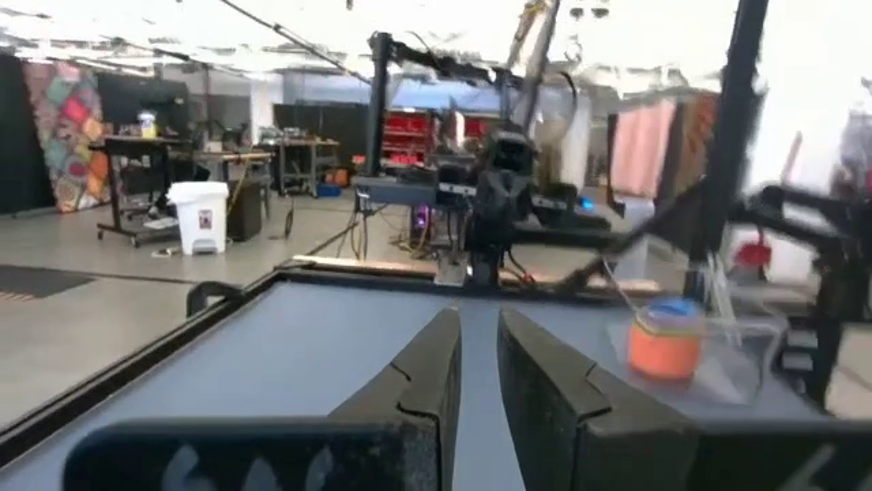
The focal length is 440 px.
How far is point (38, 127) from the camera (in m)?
4.632
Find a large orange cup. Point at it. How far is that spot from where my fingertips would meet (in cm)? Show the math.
Where the fingertips would meet: pixel (480, 327), depth ≈ 11.0 cm
Large orange cup: pixel (664, 345), depth ≈ 47.8 cm
Ahead = object depth − fingertip depth = 47.8 − 11.0 = 36.8 cm
Right of the fingertips ≈ 23.4 cm
Down from the fingertips ≈ 8.5 cm
Distance = √(ahead² + right² + down²) = √(36.8² + 23.4² + 8.5²) = 44.4 cm
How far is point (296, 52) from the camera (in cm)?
512.5
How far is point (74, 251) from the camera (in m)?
3.928
